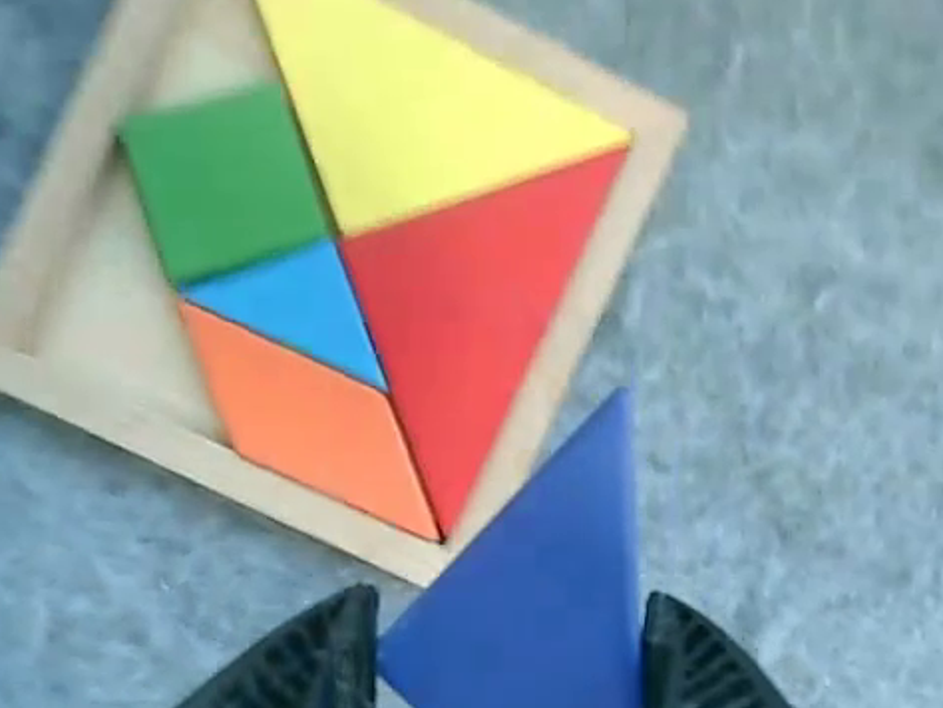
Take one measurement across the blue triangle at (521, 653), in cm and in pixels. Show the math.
Real size ≈ 3.3 cm
Edges: (380, 657), (639, 651)
Size in the image = √((639 − 380)² + (657 − 651)²) = 259 px
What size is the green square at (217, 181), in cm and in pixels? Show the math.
Real size ≈ 3.5 cm
Edges: (144, 204), (305, 155)
Size in the image = √((305 − 144)² + (204 − 155)²) = 168 px
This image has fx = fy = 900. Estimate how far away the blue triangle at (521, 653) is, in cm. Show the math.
Distance from the camera = focal length × real size / size in the image = 900 × 3.3 / 259 = 11.5 cm
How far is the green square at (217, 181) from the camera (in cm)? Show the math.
Distance from the camera = focal length × real size / size in the image = 900 × 3.5 / 168 = 18.8 cm
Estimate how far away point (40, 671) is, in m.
0.198
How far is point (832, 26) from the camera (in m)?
0.213
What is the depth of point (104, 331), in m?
0.196
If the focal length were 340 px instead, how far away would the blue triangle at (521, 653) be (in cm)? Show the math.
Distance from the camera = focal length × real size / size in the image = 340 × 3.3 / 259 = 4.3 cm
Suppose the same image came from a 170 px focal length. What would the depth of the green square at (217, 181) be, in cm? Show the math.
Distance from the camera = focal length × real size / size in the image = 170 × 3.5 / 168 = 3.5 cm
